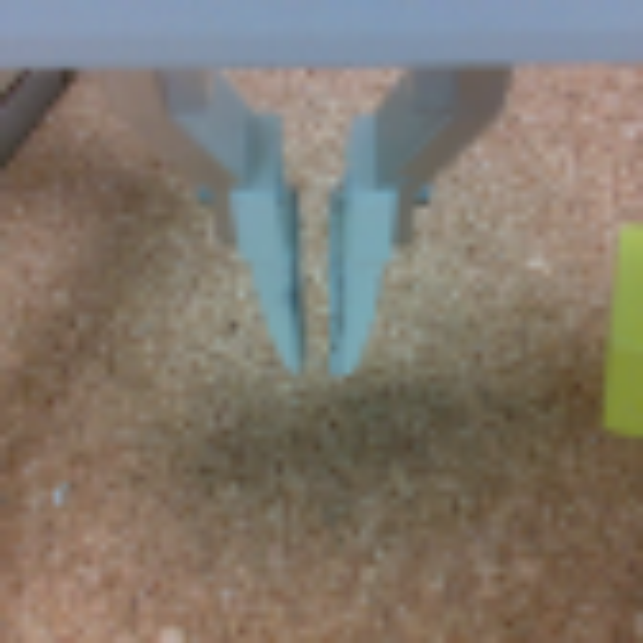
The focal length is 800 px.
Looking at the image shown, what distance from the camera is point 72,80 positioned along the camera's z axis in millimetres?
312

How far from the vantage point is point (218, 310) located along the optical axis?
0.23 meters

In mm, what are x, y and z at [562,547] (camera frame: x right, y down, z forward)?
(51, 49, 178)

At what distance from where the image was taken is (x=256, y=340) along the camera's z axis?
0.23 meters

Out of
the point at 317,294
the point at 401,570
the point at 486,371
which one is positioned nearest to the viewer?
the point at 401,570

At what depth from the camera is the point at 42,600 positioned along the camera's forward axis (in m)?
0.19

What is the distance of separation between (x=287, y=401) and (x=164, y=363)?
39 mm

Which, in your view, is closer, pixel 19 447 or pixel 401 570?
pixel 401 570

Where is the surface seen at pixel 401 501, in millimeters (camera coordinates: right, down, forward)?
(17, 42, 190)

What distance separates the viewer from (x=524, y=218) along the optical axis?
0.775 feet

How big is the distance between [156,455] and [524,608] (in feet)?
0.32

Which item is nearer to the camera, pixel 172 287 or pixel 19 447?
pixel 19 447

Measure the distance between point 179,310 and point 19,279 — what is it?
58 mm

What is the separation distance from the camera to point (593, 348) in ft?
0.68

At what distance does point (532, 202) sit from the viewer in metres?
0.24

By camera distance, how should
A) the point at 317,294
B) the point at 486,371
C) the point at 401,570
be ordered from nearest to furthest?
1. the point at 401,570
2. the point at 486,371
3. the point at 317,294

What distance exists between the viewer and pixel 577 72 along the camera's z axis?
27.0cm

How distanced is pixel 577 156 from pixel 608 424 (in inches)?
3.72

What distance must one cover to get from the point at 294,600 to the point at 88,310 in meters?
0.11

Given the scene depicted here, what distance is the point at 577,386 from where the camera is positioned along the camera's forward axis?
0.20 m

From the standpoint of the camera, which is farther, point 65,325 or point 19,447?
point 65,325

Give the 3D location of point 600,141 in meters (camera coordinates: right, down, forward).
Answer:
(0.083, -0.056, 0.249)
